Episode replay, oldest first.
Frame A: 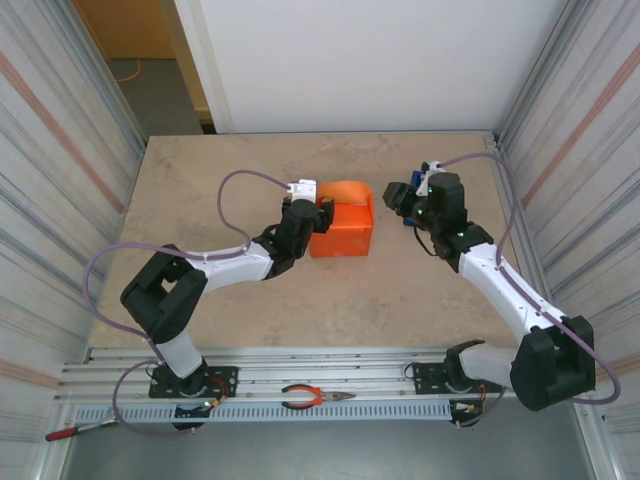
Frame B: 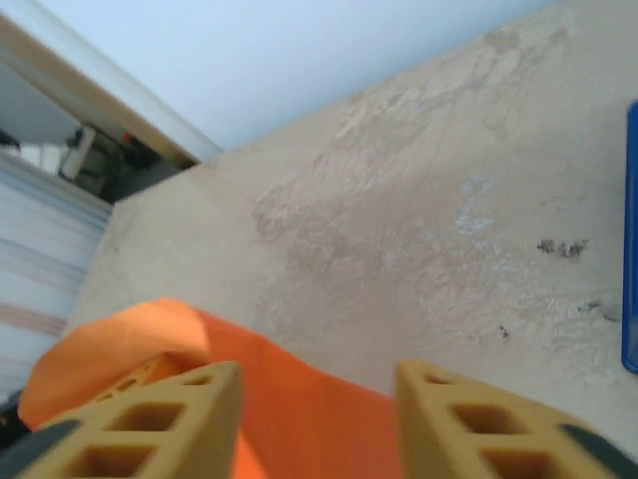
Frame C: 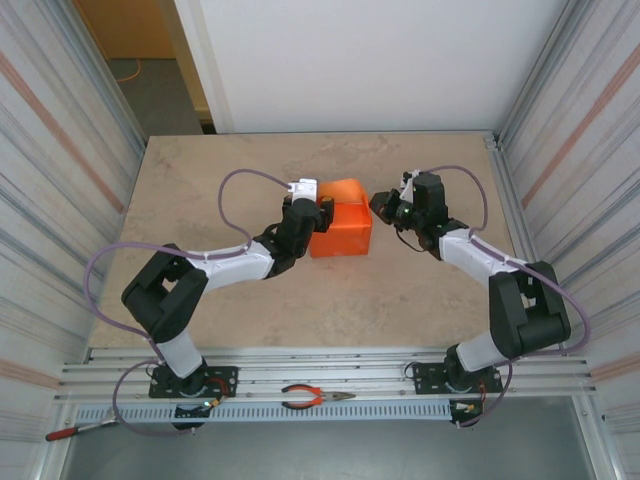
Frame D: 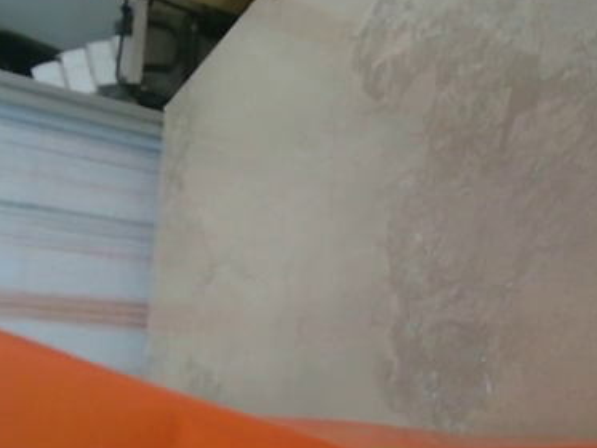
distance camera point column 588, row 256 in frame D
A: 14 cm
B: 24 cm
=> B
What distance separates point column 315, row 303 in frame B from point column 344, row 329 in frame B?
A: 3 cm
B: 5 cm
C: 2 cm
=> B
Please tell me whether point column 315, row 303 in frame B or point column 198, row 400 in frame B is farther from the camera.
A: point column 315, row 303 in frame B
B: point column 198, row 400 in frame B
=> A
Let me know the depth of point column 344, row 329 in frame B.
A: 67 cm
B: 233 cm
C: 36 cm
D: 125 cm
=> C
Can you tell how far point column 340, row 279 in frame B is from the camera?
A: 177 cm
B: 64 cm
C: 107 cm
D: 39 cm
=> D
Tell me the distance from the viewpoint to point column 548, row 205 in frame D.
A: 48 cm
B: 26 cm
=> B
